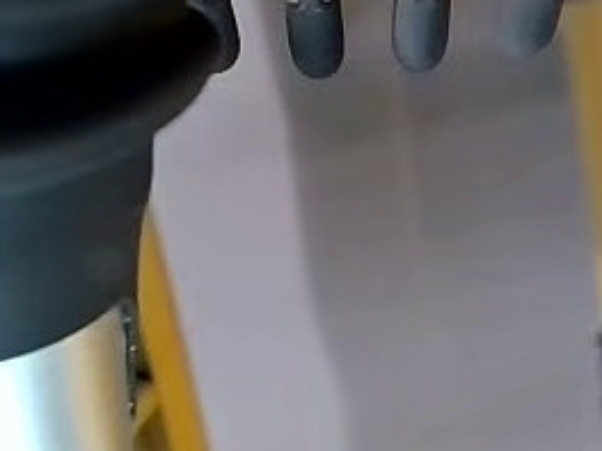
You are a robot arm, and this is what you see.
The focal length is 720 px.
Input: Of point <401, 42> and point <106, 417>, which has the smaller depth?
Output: point <106, 417>
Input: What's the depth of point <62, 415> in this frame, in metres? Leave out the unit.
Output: 0.067
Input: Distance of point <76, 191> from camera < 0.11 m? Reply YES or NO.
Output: YES.
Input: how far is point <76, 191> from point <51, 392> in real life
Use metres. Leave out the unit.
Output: 0.019
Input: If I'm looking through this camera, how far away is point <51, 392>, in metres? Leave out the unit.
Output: 0.065
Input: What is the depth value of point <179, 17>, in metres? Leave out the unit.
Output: 0.062
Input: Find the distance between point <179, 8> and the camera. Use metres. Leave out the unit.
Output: 0.062
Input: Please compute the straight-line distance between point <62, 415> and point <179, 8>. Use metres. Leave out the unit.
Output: 0.037
